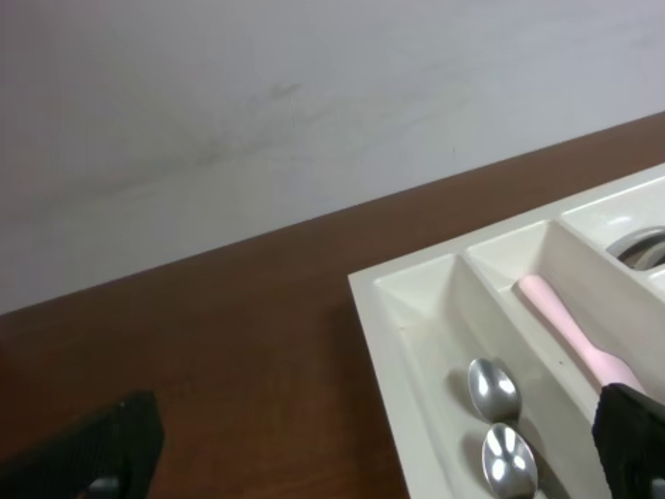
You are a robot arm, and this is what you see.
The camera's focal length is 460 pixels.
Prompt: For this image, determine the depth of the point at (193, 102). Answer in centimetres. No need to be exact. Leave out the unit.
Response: 57

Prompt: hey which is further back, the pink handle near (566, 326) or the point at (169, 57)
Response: point at (169, 57)

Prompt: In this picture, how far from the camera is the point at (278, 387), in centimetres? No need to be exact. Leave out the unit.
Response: 37

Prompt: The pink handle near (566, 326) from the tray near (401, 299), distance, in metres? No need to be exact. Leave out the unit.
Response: 0.12

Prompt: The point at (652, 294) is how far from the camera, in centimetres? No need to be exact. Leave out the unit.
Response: 25

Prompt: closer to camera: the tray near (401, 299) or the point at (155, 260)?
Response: tray near (401, 299)

